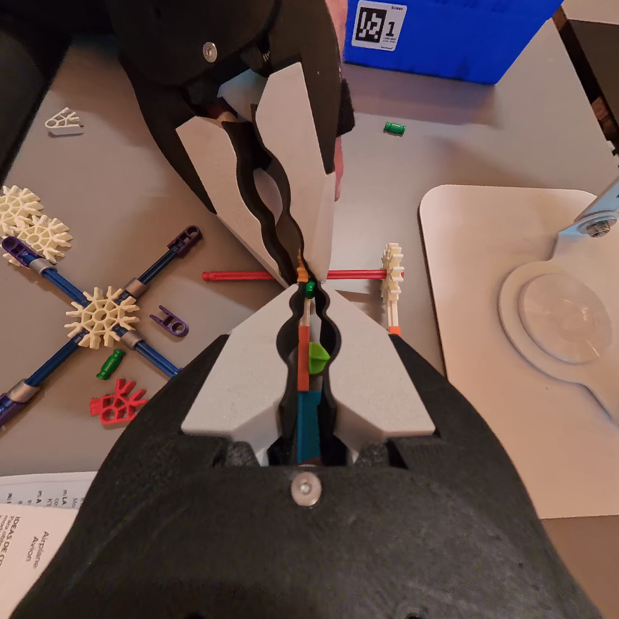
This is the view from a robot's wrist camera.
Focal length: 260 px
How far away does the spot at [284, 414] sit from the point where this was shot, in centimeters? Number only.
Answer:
7.1
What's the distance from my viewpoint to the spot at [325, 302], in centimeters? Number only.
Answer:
11.6
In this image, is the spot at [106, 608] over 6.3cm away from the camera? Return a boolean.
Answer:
false
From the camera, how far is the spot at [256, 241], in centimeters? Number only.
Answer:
14.1
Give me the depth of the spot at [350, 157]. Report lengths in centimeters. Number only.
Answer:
21.8
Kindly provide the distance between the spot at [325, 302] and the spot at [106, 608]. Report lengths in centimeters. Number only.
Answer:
9.8
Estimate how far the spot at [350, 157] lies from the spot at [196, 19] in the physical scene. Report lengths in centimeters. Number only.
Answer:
14.5
